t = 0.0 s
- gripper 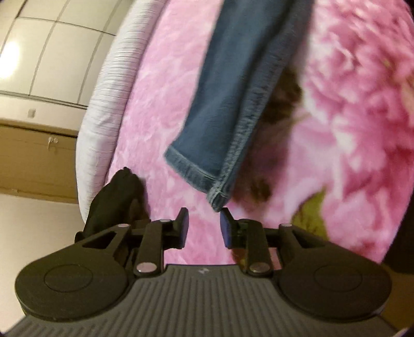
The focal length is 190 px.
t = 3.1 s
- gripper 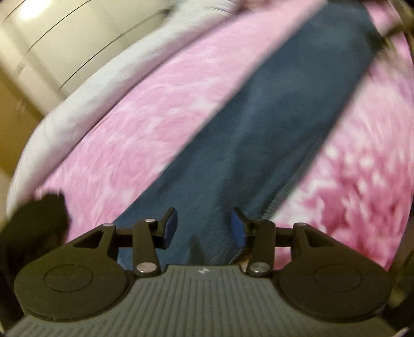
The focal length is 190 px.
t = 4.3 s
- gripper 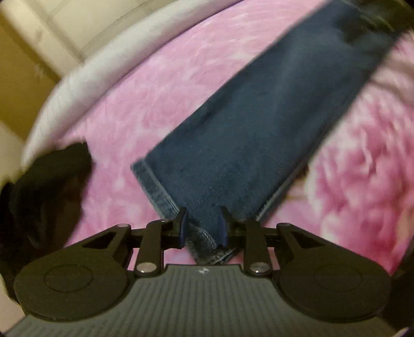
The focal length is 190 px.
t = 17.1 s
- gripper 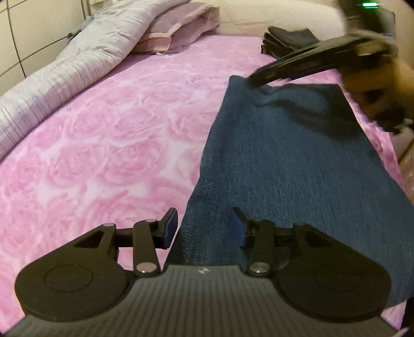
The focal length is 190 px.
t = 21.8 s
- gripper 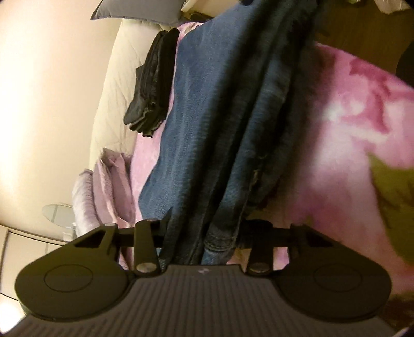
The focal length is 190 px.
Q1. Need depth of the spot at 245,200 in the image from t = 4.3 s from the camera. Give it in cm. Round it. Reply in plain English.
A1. It's 15 cm away.

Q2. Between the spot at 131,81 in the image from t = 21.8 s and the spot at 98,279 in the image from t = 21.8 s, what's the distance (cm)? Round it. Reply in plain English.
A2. About 90 cm, straight-line.

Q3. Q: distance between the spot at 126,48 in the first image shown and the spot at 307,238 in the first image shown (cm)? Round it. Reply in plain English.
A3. Estimated: 76 cm.

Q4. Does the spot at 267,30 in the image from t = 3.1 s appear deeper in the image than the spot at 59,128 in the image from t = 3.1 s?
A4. no

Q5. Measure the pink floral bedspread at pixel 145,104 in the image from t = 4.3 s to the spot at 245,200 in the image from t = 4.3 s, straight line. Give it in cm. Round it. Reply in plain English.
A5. roughly 37 cm

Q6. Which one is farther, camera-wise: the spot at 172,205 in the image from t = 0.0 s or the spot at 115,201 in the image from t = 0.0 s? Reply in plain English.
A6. The spot at 115,201 in the image from t = 0.0 s is the farther one.

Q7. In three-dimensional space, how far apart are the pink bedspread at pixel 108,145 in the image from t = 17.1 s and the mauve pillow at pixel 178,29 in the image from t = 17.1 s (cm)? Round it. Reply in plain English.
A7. I get 65 cm.

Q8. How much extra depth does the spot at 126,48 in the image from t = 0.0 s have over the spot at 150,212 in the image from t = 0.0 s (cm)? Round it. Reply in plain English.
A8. 23 cm, approximately.

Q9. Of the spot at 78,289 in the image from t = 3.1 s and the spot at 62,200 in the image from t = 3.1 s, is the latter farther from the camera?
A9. yes

